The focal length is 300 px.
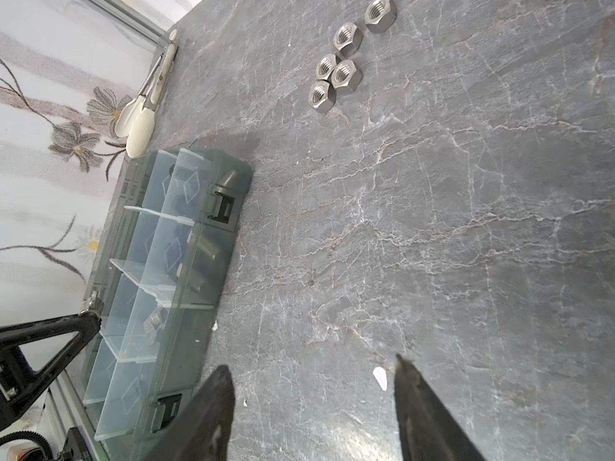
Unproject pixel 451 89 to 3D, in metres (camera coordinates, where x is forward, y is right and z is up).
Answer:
(0.200, 0.098, 0.090)

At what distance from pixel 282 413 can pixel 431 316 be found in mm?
139

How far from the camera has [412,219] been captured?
0.202 m

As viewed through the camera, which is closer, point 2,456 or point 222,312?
point 222,312

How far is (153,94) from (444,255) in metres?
0.601

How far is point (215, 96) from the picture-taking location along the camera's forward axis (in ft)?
1.430

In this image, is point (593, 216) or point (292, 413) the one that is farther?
point (292, 413)

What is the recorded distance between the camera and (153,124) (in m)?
0.587

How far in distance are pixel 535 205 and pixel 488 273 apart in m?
0.041

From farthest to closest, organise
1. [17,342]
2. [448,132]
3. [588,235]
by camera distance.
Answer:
1. [17,342]
2. [448,132]
3. [588,235]

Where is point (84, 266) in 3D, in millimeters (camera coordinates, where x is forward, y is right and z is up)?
(691, -493, -72)

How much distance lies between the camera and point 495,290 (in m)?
0.164

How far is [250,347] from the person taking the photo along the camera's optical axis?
0.283m

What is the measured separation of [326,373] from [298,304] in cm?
5.3

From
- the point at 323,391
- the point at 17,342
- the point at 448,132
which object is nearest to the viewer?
the point at 448,132

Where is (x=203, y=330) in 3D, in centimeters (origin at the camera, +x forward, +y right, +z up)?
(31.7, -10.4, -9.3)

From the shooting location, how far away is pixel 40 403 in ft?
2.159

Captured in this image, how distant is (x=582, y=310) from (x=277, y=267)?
0.673 feet

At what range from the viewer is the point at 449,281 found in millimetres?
181

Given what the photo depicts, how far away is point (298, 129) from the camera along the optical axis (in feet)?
0.975

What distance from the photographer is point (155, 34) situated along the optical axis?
71.6 cm

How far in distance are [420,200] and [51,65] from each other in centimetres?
78.5

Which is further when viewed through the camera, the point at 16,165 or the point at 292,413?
the point at 16,165
